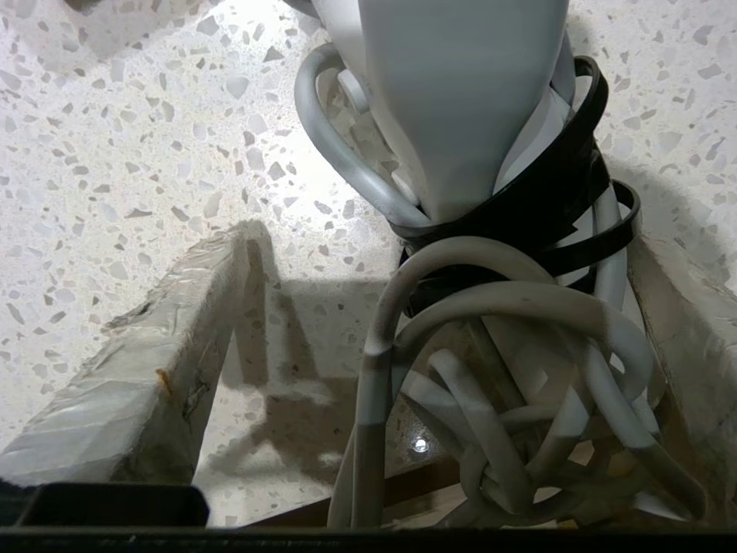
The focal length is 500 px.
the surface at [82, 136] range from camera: 14.3 cm
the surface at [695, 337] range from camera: 8.6 cm
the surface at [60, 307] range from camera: 15.5 cm
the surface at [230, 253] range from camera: 12.0 cm
